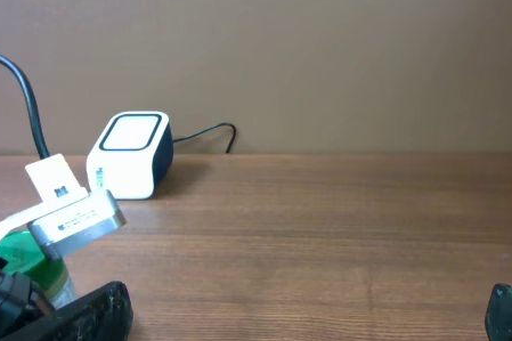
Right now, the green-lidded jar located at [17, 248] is 28.8 centimetres from the gripper tips.
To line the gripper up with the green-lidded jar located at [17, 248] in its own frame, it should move 22.2 centimetres left and 10.1 centimetres down.
